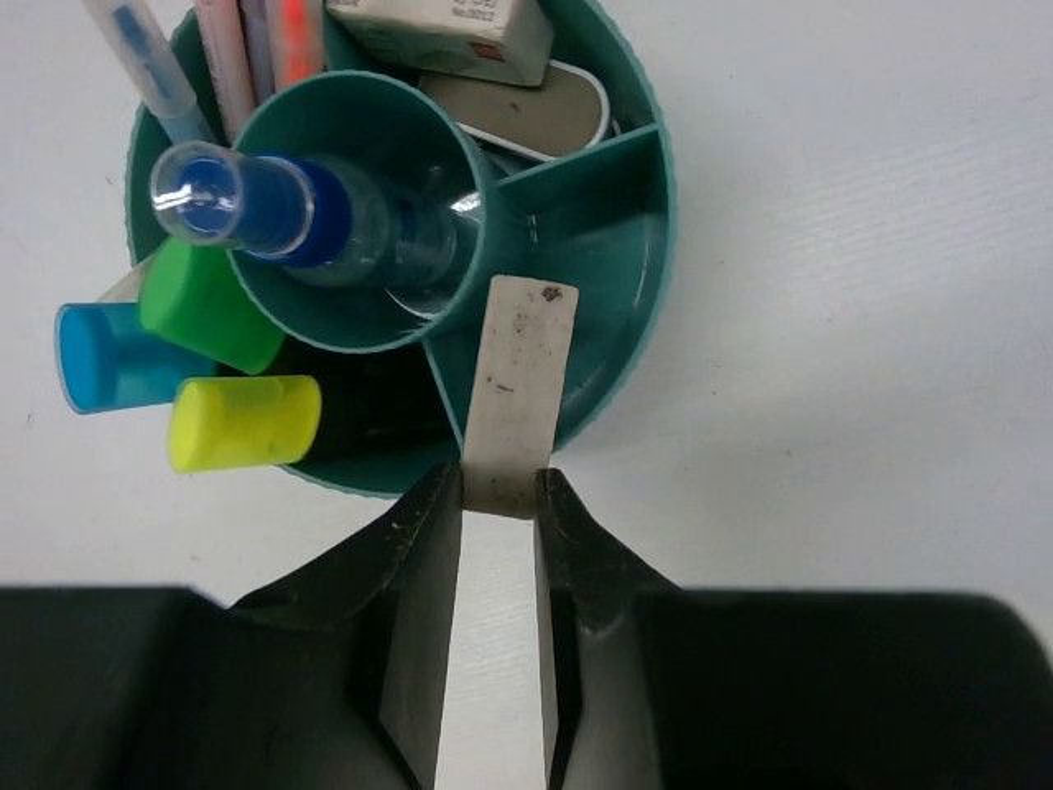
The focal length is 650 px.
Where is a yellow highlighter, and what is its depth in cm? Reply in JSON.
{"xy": [232, 423], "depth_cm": 15.9}
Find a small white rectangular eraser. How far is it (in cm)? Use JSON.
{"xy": [528, 328], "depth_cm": 13.5}
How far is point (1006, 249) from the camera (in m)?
0.23
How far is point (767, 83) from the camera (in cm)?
23.3
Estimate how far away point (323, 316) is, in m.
0.16
